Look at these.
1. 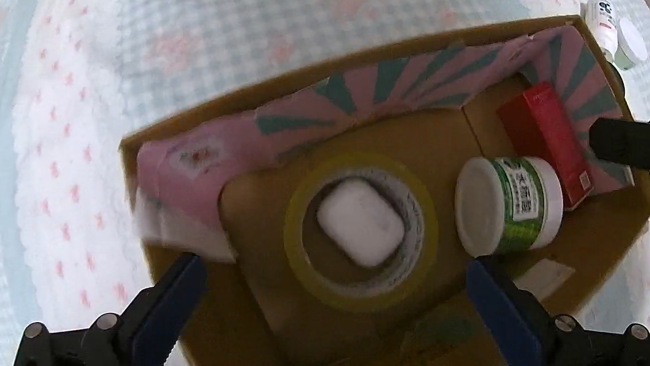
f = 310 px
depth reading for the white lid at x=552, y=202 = 169 millimetres.
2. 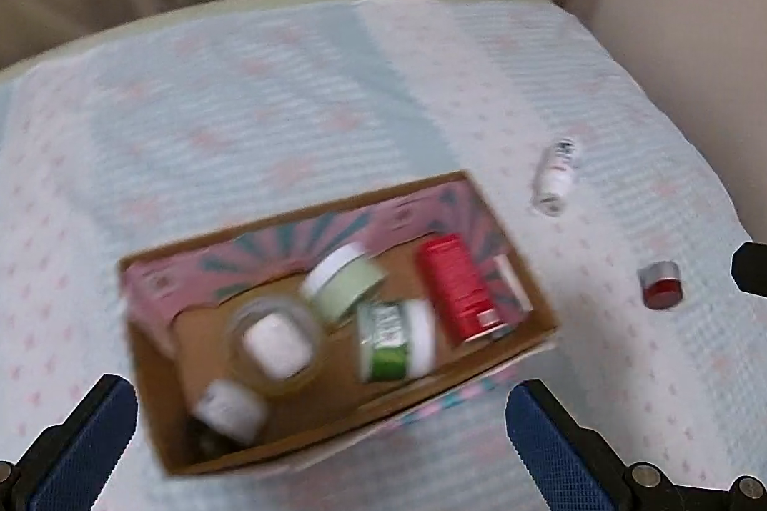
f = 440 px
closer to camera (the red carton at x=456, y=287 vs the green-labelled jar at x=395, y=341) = The green-labelled jar.
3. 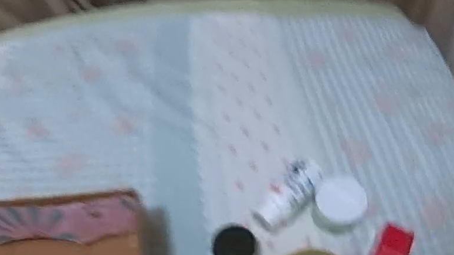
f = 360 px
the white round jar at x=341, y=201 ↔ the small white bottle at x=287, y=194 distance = 71 millimetres.
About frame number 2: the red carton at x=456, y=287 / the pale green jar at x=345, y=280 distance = 108 millimetres.
